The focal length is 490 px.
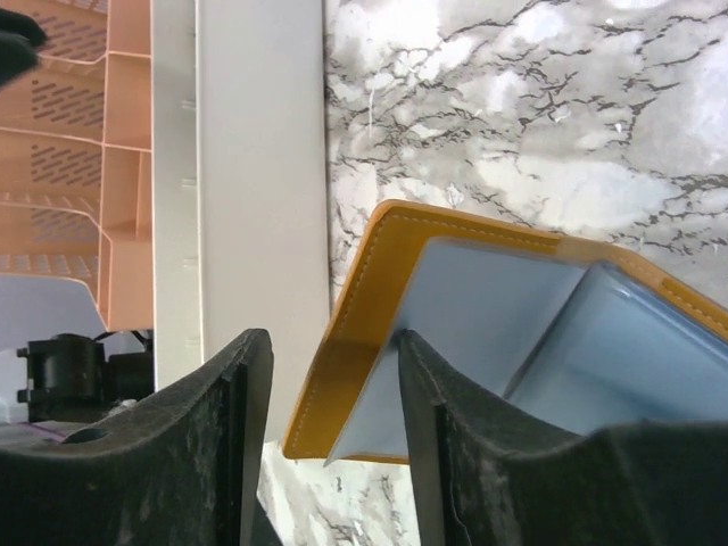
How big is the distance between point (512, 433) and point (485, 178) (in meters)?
0.148

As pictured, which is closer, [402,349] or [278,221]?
[402,349]

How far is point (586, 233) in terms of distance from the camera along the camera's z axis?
168mm

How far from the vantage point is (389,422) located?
0.534 feet

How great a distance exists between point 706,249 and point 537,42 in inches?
3.75

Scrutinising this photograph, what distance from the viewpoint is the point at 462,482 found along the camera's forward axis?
66 millimetres

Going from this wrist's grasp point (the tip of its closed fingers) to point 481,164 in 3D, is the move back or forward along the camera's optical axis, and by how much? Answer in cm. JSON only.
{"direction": "forward", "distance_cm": 5.6}

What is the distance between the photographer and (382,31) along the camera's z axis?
25.7 centimetres

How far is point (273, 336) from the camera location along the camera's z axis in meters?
0.265

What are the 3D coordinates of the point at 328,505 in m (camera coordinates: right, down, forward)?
(-0.022, 0.142, 0.299)

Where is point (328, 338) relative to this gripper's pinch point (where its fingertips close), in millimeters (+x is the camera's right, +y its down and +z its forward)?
(-1, -1, -8)

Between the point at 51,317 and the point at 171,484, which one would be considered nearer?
the point at 171,484

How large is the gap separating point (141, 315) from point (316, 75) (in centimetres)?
27.7

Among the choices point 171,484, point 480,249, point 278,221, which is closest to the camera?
point 171,484

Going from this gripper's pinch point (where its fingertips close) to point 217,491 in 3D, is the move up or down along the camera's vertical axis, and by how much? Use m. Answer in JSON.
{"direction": "down", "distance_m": 0.021}

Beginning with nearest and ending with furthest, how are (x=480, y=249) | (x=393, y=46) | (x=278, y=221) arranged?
(x=480, y=249), (x=393, y=46), (x=278, y=221)

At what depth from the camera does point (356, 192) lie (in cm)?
27.5

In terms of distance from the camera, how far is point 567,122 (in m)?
0.174

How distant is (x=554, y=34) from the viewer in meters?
0.177

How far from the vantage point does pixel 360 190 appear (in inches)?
10.74

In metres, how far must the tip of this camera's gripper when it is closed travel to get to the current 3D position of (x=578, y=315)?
0.078

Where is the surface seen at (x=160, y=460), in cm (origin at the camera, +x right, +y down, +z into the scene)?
(-2.7, 2.5, 6.4)

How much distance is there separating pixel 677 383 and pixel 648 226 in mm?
47

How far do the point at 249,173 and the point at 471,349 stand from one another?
6.40 inches

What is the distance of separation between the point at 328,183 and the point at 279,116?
4.8 cm

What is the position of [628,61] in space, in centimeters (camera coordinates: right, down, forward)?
(8.3, -6.7, 15.7)

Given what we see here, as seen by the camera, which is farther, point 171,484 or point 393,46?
point 393,46
